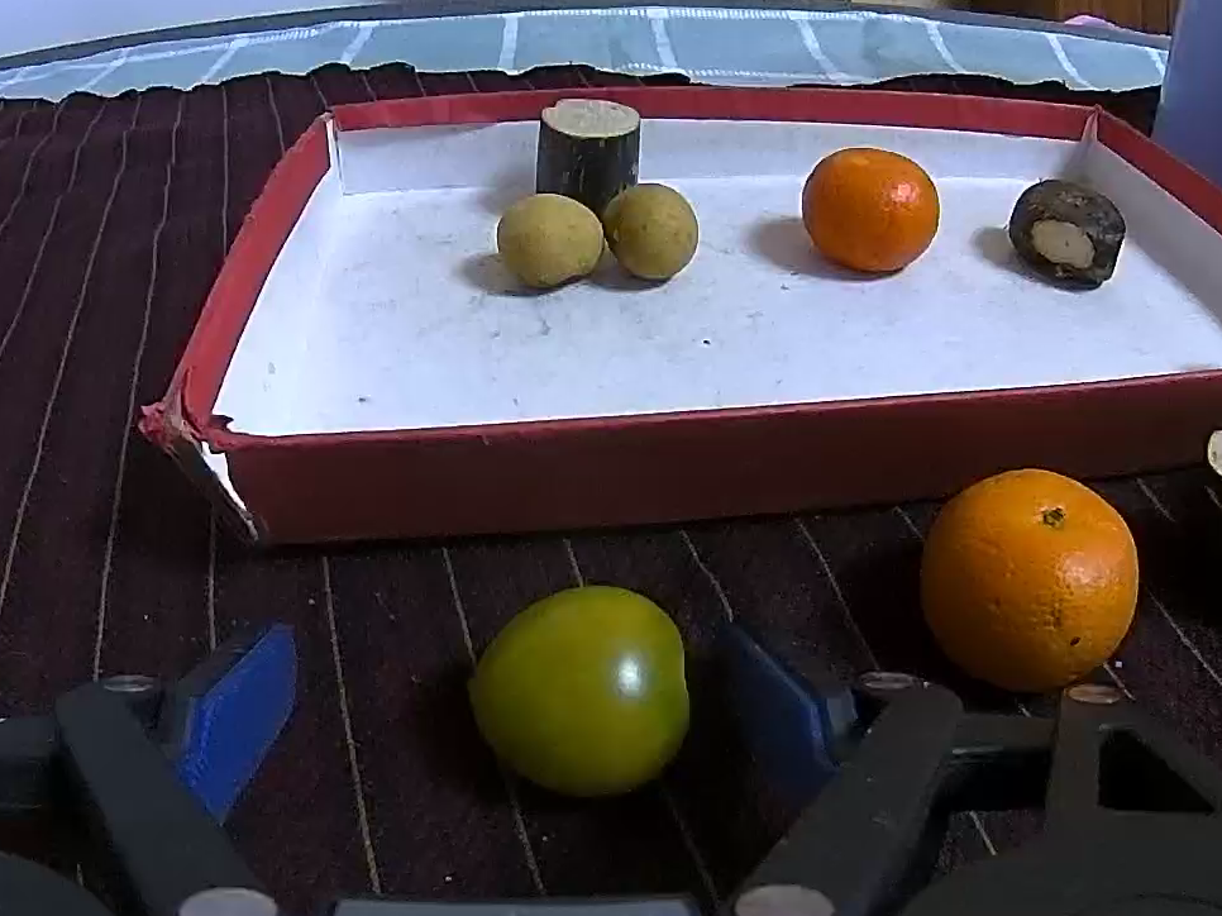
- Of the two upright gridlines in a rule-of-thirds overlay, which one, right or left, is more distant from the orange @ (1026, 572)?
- Left.
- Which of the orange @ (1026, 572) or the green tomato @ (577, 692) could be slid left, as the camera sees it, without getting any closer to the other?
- The green tomato.
